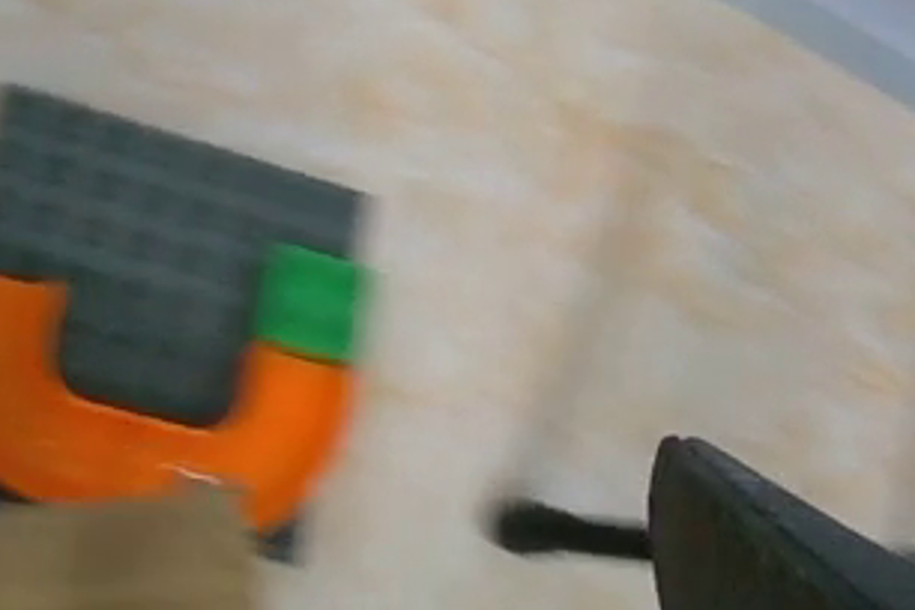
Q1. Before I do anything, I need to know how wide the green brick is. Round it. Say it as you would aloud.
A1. three centimetres

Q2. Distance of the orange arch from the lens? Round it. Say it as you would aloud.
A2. thirty-eight centimetres

